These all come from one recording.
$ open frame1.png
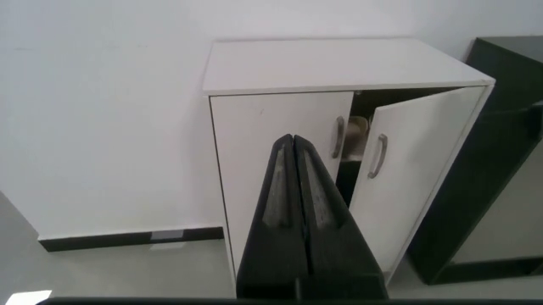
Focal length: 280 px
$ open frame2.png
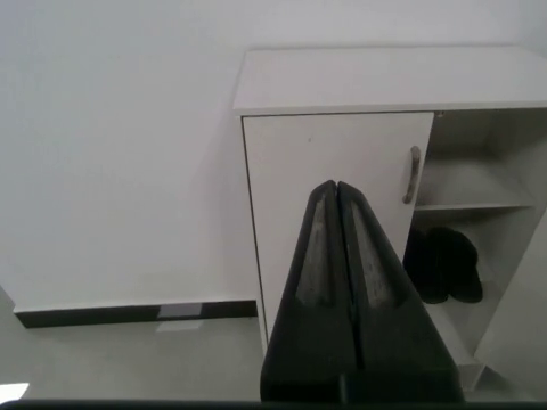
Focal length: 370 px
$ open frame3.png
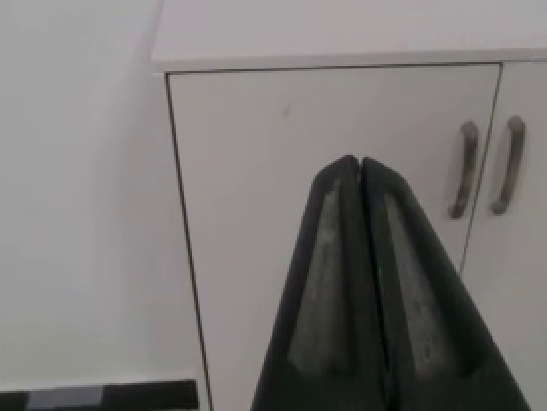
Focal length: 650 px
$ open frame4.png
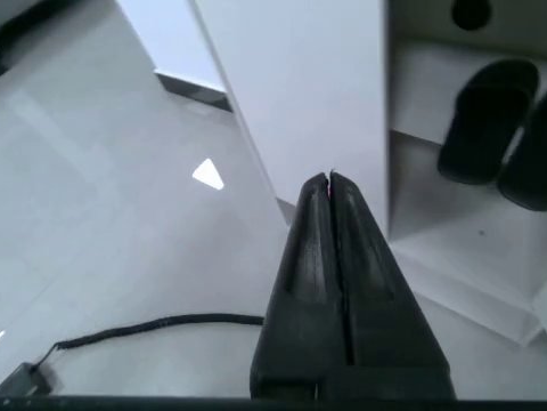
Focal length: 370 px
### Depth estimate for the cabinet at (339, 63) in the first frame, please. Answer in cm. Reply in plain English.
The range from the camera to the cabinet at (339, 63) in the first frame is 56.4 cm.

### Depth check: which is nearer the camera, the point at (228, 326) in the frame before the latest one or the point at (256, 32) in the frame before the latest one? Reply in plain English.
Of the point at (256, 32) in the frame before the latest one and the point at (228, 326) in the frame before the latest one, the one nearer the lens is the point at (256, 32) in the frame before the latest one.

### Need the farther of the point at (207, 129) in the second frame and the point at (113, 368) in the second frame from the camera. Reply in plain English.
Between the point at (113, 368) in the second frame and the point at (207, 129) in the second frame, the one that lies farther from the camera is the point at (113, 368) in the second frame.

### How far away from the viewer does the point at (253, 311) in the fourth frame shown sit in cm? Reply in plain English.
The camera is separated from the point at (253, 311) in the fourth frame shown by 83.7 cm.

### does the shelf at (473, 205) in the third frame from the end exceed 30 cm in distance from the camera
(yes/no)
Yes.

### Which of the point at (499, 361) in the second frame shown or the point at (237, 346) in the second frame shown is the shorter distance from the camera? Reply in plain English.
Of the point at (499, 361) in the second frame shown and the point at (237, 346) in the second frame shown, nearest the camera position is the point at (499, 361) in the second frame shown.

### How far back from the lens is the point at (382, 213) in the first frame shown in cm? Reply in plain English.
The camera sees the point at (382, 213) in the first frame shown at a depth of 71.6 cm.

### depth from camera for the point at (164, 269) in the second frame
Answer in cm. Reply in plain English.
Seen from the camera, the point at (164, 269) in the second frame lies at a depth of 102.1 cm.

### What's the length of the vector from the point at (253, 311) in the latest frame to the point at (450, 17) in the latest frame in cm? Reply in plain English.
The Euclidean distance from the point at (253, 311) in the latest frame to the point at (450, 17) in the latest frame measures 67.7 cm.

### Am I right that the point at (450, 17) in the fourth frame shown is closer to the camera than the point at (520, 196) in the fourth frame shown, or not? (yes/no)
No.

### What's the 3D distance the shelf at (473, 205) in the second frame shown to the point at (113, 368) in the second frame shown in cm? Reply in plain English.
Between the shelf at (473, 205) in the second frame shown and the point at (113, 368) in the second frame shown, the distance is 98.1 cm.

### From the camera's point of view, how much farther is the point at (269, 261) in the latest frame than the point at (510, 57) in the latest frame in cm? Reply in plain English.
The point at (269, 261) in the latest frame is more remote from the camera than the point at (510, 57) in the latest frame by 37.3 cm.

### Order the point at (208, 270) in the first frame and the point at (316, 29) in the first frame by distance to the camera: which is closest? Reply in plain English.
Between the point at (316, 29) in the first frame and the point at (208, 270) in the first frame, the nearer to the camera turns out to be the point at (316, 29) in the first frame.

